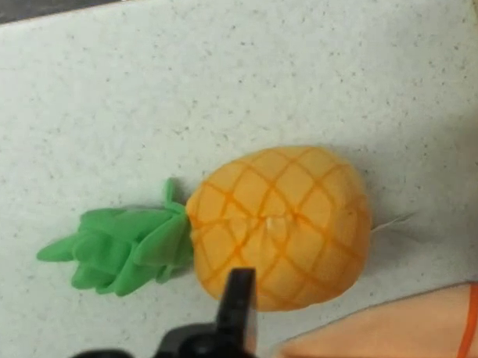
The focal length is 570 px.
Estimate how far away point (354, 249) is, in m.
0.277
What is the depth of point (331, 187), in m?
0.272
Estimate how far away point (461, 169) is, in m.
0.356
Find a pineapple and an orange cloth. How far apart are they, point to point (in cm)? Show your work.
Pineapple: at (274, 216), depth: about 26.5 cm
Orange cloth: at (420, 357), depth: about 37.1 cm
Gap across the image: about 12.9 cm
Depth gap = 37.1 - 26.5 = 10.6 cm
Total distance = sqrt(gap across the image^2 + depth gap^2) = sqrt(12.9^2 + 10.6^2) = 16.7 cm
